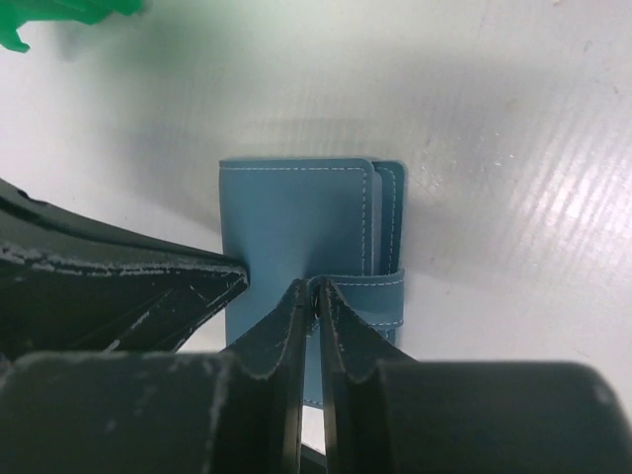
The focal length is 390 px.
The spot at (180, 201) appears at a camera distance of 19.4 cm.
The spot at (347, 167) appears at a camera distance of 14.9 cm.
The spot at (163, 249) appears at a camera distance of 13.7 cm.
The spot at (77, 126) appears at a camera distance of 20.8 cm.
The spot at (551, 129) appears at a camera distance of 12.8 cm.
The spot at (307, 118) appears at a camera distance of 16.3 cm.
